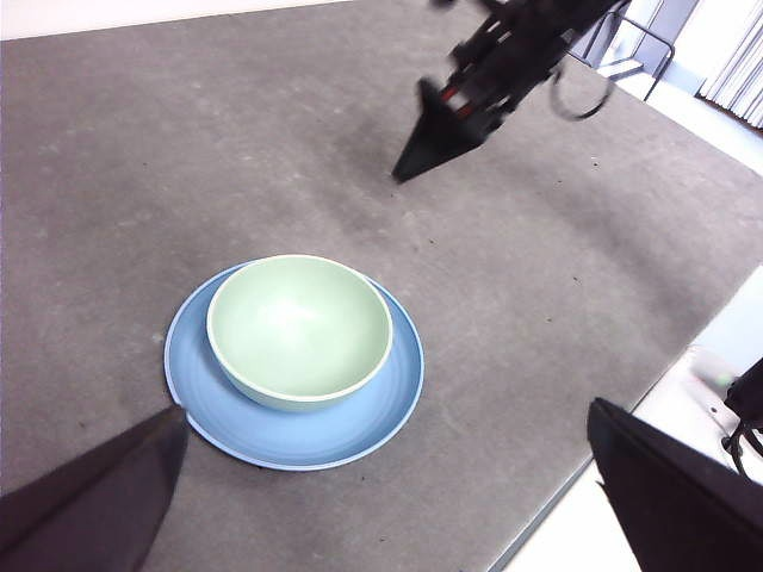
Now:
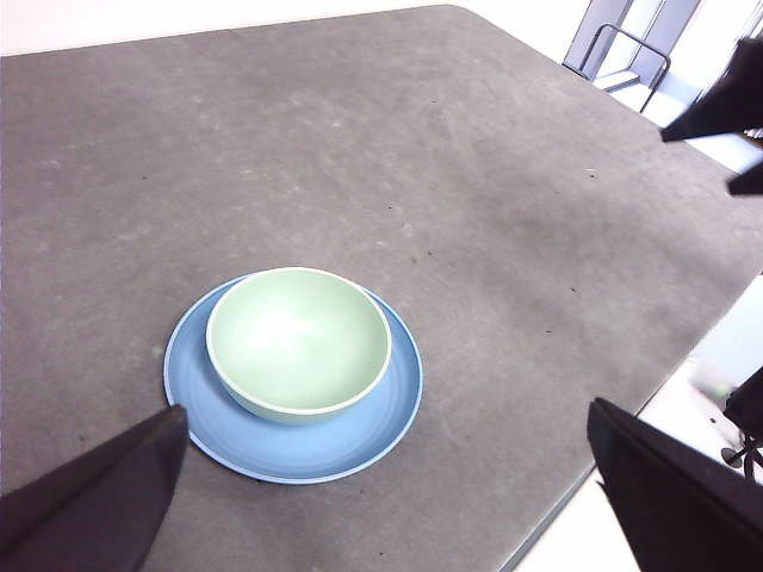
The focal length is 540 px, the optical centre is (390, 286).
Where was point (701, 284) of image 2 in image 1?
[703, 274]
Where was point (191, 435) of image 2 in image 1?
[192, 423]
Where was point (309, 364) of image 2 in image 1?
[310, 351]
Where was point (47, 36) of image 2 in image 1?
[45, 20]
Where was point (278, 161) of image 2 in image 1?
[279, 148]
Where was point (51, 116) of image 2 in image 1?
[50, 101]
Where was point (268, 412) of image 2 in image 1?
[270, 400]
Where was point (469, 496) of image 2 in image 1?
[469, 484]
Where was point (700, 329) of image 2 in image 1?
[702, 319]
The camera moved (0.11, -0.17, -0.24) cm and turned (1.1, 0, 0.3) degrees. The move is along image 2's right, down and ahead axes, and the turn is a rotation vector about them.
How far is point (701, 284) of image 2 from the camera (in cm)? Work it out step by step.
In image 1: (703, 274)
Lens distortion: small
With the camera's turn undone = (703, 274) rotated by (-1.1, 0, -0.3) degrees = (703, 283)
Disparity in x = 703 - 701 = 2 px, too small to triangulate
Depth by eye: about 66.0 cm
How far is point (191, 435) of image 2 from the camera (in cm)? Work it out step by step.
In image 1: (192, 423)
Lens distortion: small
With the camera's turn undone = (192, 423) rotated by (-1.1, 0, -0.3) degrees = (192, 435)
Disparity in x = 192 - 191 = 1 px, too small to triangulate
Depth by eye: about 38.4 cm
